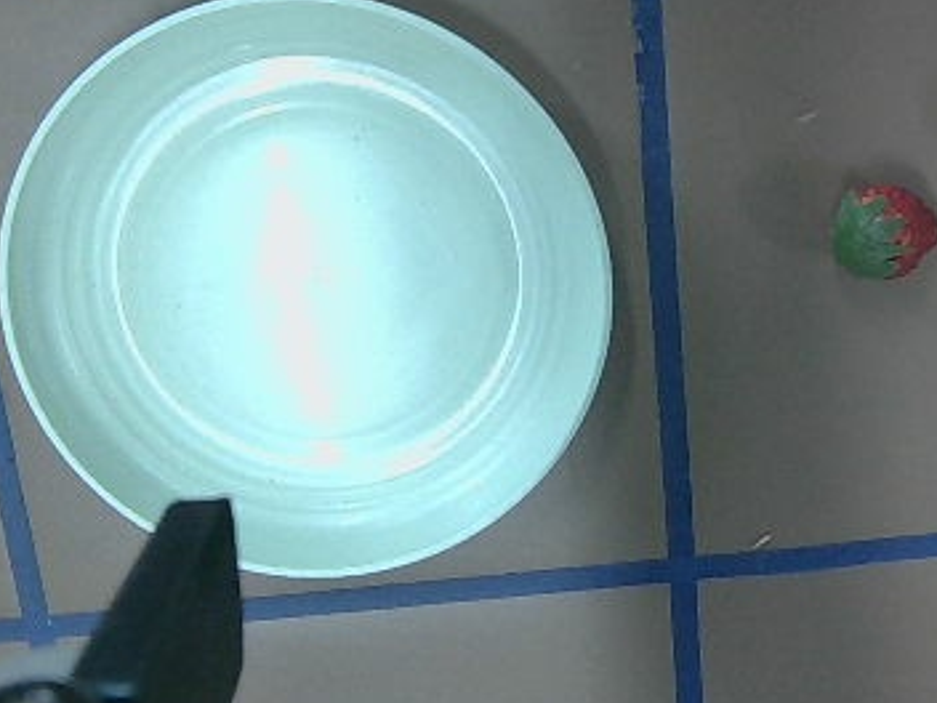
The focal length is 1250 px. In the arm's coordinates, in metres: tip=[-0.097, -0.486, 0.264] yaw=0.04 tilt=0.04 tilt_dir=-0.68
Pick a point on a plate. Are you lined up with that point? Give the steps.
Plate: pixel (307, 270)
Spot straight below the gripper: (552, 165)
Error right in the picture ≈ -0.083 m
Error up in the picture ≈ -0.038 m
Picture right, in the arm's axes = (cos(yaw), sin(yaw)) = (cos(0.04), sin(0.04)) = (0.999, 0.040)
Picture up, in the arm's axes = (-sin(yaw), cos(yaw)) = (-0.040, 0.999)
Move = error right * picture right + error up * picture up = -0.083 * (0.999, 0.040) + (-0.038) * (-0.040, 0.999) = (-0.081, -0.041) m
New position = tip + move = (-0.097, -0.486) + (-0.081, -0.041) = (-0.178, -0.527) m
Distance to move = sqrt((-0.081)^2 + (-0.041)^2) = 0.091 m
Lined up (within 0.02 m)? 0.091 >= 0.02, so no
